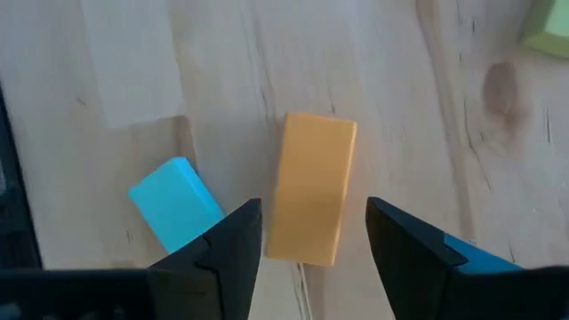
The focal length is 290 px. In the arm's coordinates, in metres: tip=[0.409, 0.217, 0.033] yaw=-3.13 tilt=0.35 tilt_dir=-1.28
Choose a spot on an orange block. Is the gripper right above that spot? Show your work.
Orange block: pixel (309, 188)
Spot straight below the gripper: (318, 207)
Offset right in the picture ≈ -0.004 m
Offset up in the picture ≈ 0.008 m
Picture right, in the arm's axes = (cos(yaw), sin(yaw)) = (cos(-3.13), sin(-3.13)) = (-1.000, -0.012)
Picture up, in the arm's axes = (-sin(yaw), cos(yaw)) = (0.012, -1.000)
Move = offset right × picture right + offset up × picture up = -0.004 × (-1.000, -0.012) + 0.008 × (0.012, -1.000) = (0.004, -0.008) m
New position = tip + move = (0.409, 0.217) + (0.004, -0.008) = (0.413, 0.209) m
Length of the move = √(0.004² + (-0.008)²) = 0.009 m
Lined up (within 0.02 m)? 0.009 < 0.02, so yes
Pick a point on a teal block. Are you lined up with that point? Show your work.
Teal block: pixel (175, 204)
Spot straight below the gripper: (318, 207)
Offset right in the picture ≈ -0.067 m
Offset up in the picture ≈ -0.002 m
Picture right, in the arm's axes = (cos(yaw), sin(yaw)) = (cos(-3.13), sin(-3.13)) = (-1.000, -0.012)
Picture up, in the arm's axes = (-sin(yaw), cos(yaw)) = (0.012, -1.000)
Move = offset right × picture right + offset up × picture up = -0.067 × (-1.000, -0.012) + (-0.002) × (0.012, -1.000) = (0.067, 0.003) m
New position = tip + move = (0.409, 0.217) + (0.067, 0.003) = (0.476, 0.220) m
Length of the move = √(0.067² + 0.003²) = 0.067 m
Lined up (within 0.02 m)? 0.067 ≥ 0.02, so no
